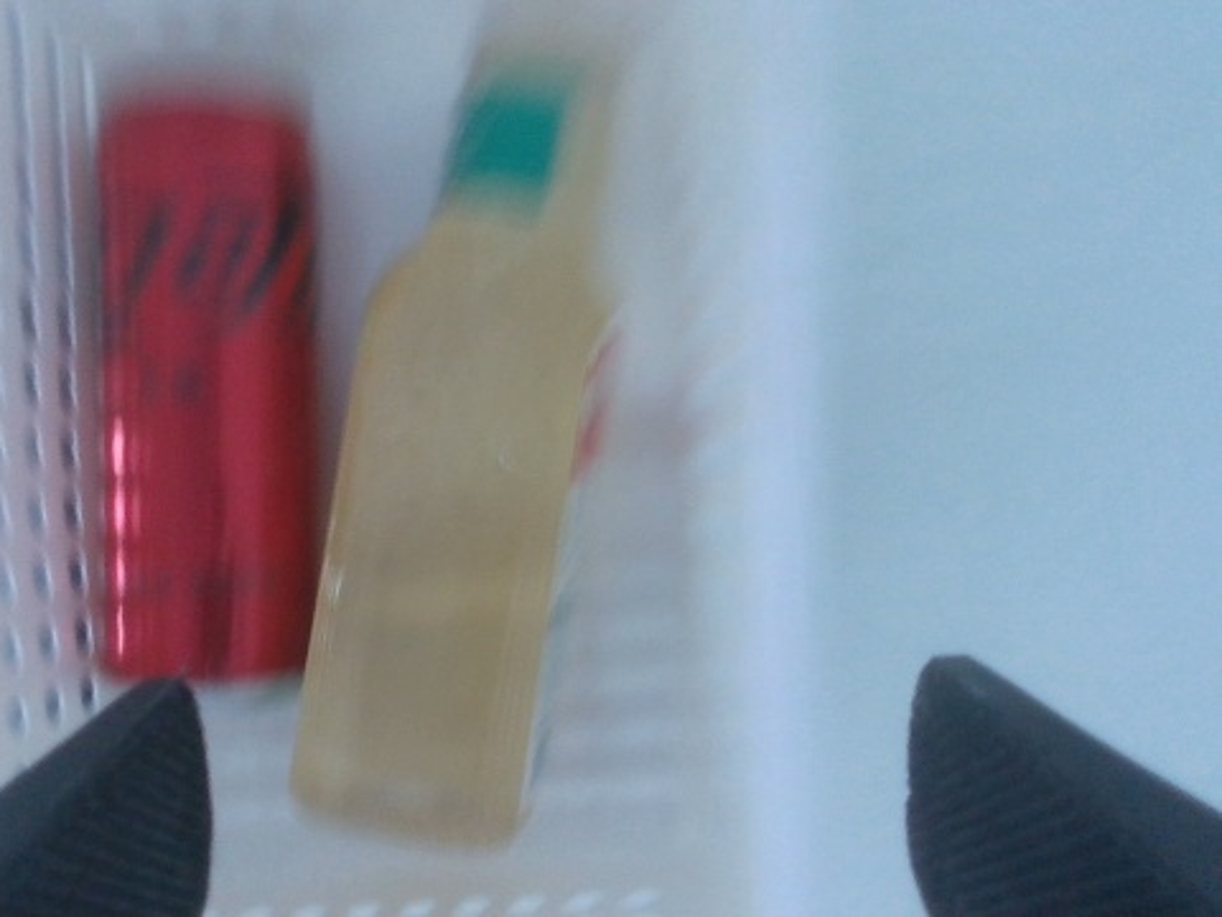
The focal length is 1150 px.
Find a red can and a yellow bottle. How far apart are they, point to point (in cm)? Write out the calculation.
Red can: at (204, 383), depth ≈ 25.2 cm
Yellow bottle: at (456, 551), depth ≈ 23.1 cm
Offset in the image plane ≈ 6.7 cm
Depth offset = 25.2 - 23.1 = 2.1 cm
Distance = sqrt(offset in the image plane^2 + depth offset^2) = sqrt(6.7^2 + 2.1^2) = 7.0 cm
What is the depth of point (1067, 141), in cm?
31.0
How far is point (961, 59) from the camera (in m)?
0.311
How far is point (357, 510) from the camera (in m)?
0.232
